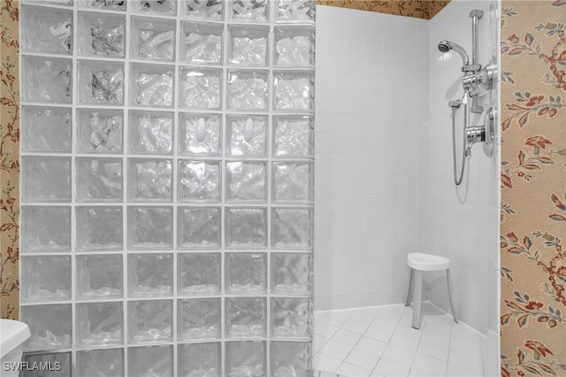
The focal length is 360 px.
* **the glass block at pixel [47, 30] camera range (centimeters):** 136
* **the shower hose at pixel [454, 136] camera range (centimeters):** 220
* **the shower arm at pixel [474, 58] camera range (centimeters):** 200
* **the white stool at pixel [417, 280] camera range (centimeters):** 206
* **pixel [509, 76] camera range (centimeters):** 112
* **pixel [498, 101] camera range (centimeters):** 114
